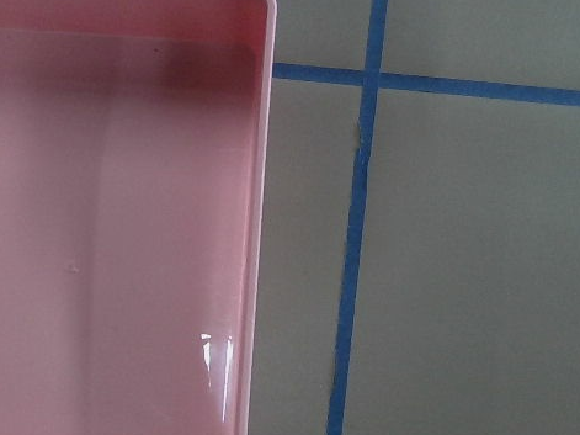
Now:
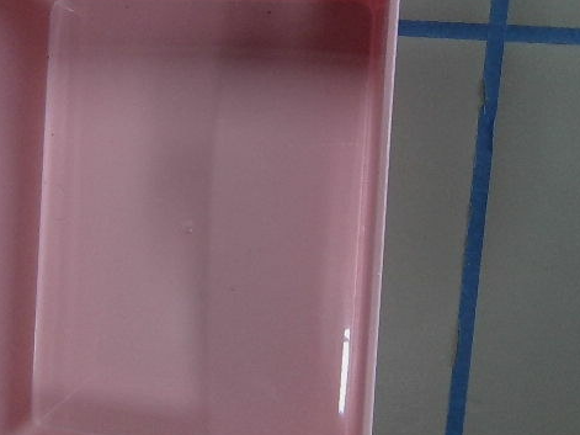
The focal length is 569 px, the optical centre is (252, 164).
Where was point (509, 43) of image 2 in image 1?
[382, 89]
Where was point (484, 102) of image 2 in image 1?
[359, 144]
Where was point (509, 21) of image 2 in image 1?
[382, 69]
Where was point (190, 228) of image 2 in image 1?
[73, 266]
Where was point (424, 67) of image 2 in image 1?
[305, 109]
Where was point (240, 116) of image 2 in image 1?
[127, 152]
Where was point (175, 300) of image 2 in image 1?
[57, 339]
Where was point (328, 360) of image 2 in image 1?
[212, 394]
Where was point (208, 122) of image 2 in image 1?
[94, 158]
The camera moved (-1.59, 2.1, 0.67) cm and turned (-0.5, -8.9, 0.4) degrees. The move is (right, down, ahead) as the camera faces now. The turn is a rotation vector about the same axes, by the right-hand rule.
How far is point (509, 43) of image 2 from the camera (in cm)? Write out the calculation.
Same point in image 1: (382, 89)
Lens distortion: small
Corrected for the turn = (382, 89) rotated by (0.5, 8.9, -0.4) degrees = (479, 79)
Shift in y = 79 - 43 = 36 px
Pixels from centre = 79 - 164 = -85 px
Depth = (focal length · move down - pixels from centre · move ahead) / shift = (569 · 2.1 - (-85) · 0.67) / 36 = (1194.9 - (-56.95)) / 36 = 1251.85 / 36 = 34.8 cm
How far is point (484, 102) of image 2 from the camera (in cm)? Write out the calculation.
Same point in image 1: (359, 144)
Lens distortion: small
Corrected for the turn = (359, 144) rotated by (0.5, 8.9, -0.4) degrees = (454, 137)
Shift in y = 137 - 102 = 35 px
Pixels from centre = 137 - 164 = -27 px
Depth = (focal length · move down - pixels from centre · move ahead) / shift = (569 · 2.1 - (-27) · 0.67) / 35 = (1194.9 - (-18.09)) / 35 = 1212.99 / 35 = 34.7 cm
